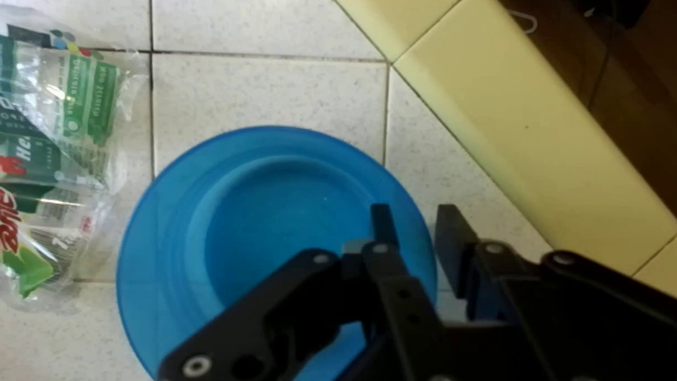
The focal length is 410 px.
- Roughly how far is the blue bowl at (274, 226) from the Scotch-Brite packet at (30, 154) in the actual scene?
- 0.106 meters
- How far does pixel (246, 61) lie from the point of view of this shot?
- 0.188 meters
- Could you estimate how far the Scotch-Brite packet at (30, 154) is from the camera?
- 0.172 meters
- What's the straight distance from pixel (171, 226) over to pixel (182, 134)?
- 0.045 meters
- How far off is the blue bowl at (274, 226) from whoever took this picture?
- 0.191 meters
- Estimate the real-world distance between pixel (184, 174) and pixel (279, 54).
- 0.070 meters
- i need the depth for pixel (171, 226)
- 0.176 meters
